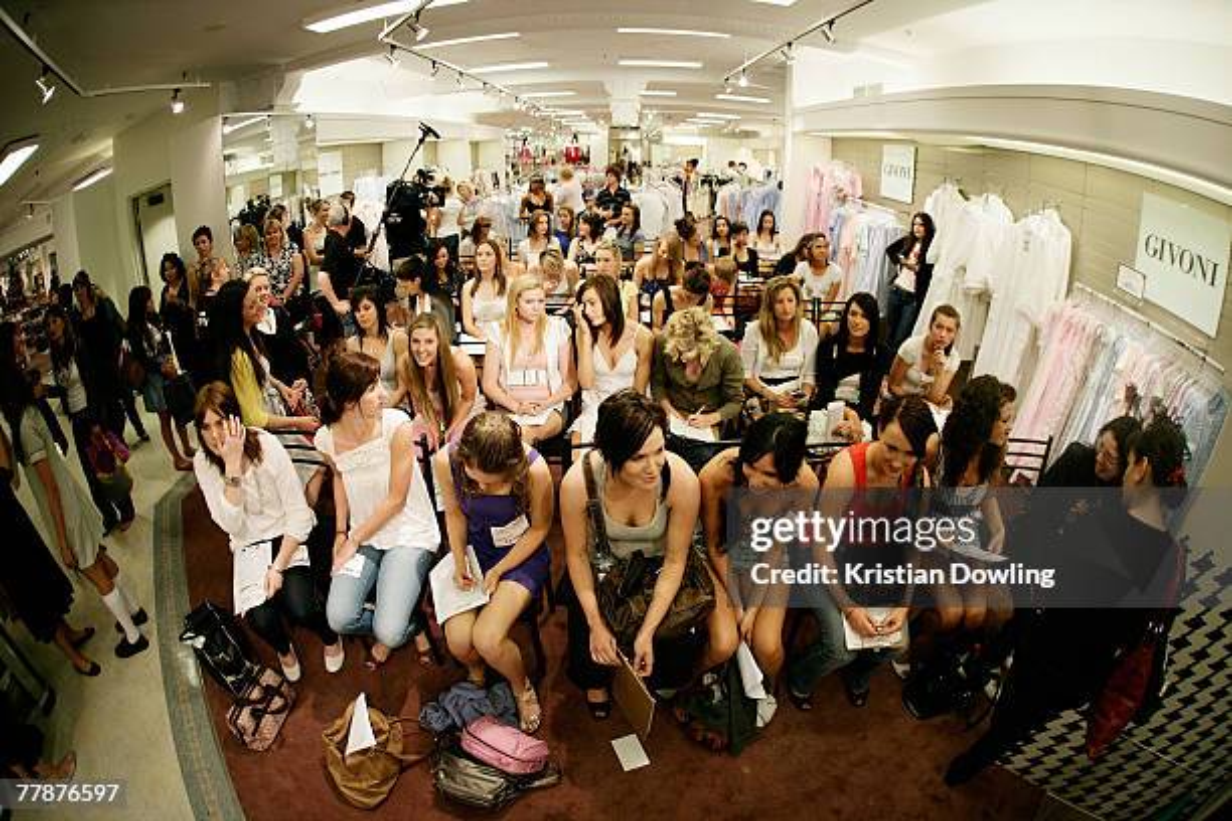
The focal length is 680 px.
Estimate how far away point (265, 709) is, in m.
2.896
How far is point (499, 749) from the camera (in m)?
2.619
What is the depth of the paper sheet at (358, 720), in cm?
261.7
